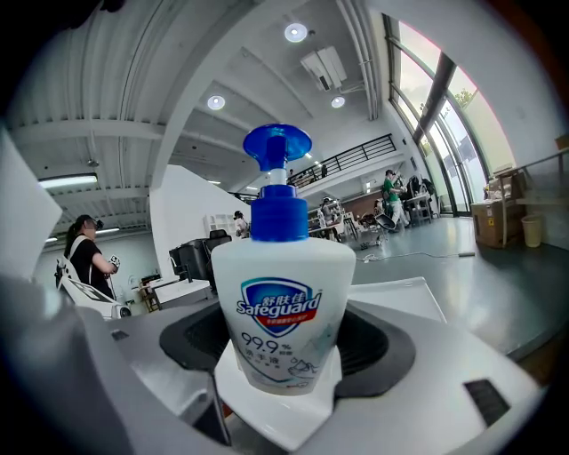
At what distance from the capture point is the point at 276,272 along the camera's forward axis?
6.2 centimetres

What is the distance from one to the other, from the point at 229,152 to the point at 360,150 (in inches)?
237.76

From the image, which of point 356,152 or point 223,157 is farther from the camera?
point 223,157

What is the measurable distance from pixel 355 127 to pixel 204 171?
7659mm

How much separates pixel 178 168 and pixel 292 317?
472.8cm

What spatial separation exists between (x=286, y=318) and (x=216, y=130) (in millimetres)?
6782

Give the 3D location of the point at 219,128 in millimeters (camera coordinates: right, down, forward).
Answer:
(-2720, -4358, 4393)

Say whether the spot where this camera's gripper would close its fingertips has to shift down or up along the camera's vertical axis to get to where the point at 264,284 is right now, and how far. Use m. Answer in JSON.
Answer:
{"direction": "up", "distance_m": 0.028}

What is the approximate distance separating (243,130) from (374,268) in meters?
6.78

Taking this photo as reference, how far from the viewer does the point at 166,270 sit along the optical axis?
2.02 m

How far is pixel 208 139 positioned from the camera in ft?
15.23

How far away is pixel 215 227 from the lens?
3780 mm

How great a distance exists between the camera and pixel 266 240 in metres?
0.07

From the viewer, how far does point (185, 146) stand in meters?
4.39

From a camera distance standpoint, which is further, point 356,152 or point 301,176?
point 301,176

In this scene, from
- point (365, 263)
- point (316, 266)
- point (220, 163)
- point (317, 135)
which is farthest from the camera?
point (220, 163)

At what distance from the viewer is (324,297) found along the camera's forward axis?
0.07 meters

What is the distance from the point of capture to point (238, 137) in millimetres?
5221

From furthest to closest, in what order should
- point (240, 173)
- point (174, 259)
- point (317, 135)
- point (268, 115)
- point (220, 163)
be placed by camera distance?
1. point (240, 173)
2. point (220, 163)
3. point (317, 135)
4. point (268, 115)
5. point (174, 259)

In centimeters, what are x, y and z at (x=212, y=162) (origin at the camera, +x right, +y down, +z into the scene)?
(-371.5, -369.5, 597.7)

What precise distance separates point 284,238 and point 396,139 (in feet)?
21.20

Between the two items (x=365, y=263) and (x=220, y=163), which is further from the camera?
(x=220, y=163)

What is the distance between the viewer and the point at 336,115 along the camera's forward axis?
178.92 inches

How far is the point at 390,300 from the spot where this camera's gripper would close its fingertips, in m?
0.30

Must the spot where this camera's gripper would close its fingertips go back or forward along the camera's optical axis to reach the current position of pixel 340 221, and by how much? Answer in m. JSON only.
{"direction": "forward", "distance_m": 1.746}

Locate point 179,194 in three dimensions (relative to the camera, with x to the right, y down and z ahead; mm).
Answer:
(-2825, -1059, 2975)

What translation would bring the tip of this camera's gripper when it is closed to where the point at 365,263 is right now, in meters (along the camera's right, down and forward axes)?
(1.142, 0.365, 1.599)
